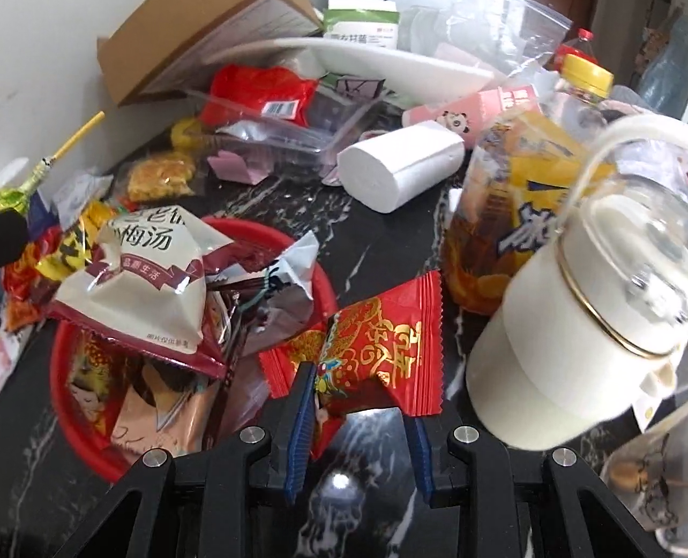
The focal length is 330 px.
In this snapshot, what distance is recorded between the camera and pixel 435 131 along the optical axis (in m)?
0.332

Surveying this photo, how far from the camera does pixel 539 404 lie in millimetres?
131

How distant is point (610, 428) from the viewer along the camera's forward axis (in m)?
0.175

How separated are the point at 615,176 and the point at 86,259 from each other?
0.272m

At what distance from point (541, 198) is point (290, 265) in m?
0.138

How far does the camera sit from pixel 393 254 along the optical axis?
0.937ft

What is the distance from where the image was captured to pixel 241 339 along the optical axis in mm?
138

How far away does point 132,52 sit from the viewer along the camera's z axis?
248 millimetres

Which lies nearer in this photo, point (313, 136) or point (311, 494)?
point (311, 494)

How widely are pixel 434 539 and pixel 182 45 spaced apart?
1.523 feet

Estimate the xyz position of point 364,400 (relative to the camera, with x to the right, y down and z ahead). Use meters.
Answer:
(0.006, 0.040, 0.102)

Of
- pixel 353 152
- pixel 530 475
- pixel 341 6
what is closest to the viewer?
pixel 530 475

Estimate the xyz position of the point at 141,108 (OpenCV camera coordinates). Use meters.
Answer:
(-0.333, -0.279, 0.412)

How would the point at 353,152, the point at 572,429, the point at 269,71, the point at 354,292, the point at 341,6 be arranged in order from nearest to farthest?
the point at 572,429
the point at 354,292
the point at 353,152
the point at 269,71
the point at 341,6

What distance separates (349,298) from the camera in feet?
0.825

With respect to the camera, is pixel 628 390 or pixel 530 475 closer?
pixel 530 475

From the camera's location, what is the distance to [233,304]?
138mm

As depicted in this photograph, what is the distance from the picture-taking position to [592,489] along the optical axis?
4.6 centimetres

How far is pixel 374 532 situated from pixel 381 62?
1.615ft

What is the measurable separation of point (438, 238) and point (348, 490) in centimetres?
23.2

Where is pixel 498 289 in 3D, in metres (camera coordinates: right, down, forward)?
(0.105, 0.007, 0.207)

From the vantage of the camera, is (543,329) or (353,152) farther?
(353,152)

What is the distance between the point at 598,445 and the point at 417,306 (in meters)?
0.209
